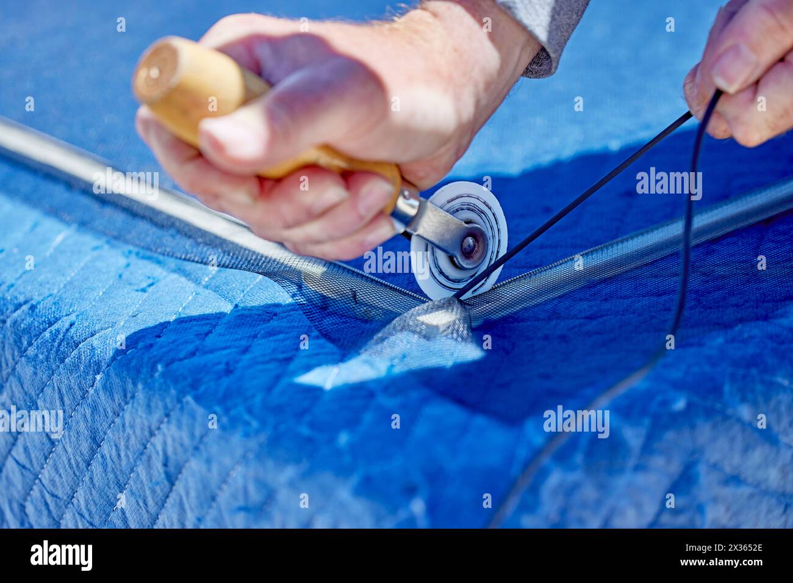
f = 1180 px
Input: Tell me the distance from the viewpoint to the spline roller tool at column 424, row 220.
Output: 0.443 metres
